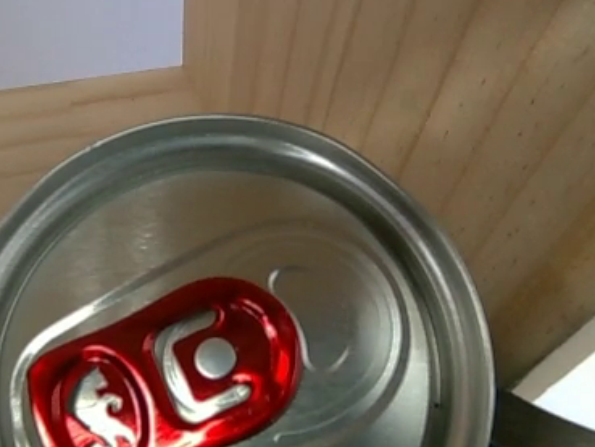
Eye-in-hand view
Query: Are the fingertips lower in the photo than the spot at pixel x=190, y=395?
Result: No.
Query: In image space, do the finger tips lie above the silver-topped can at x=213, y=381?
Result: Yes.
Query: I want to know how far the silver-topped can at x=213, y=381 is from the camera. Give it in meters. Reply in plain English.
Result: The estimated depth of the silver-topped can at x=213, y=381 from the camera is 0.070 meters.
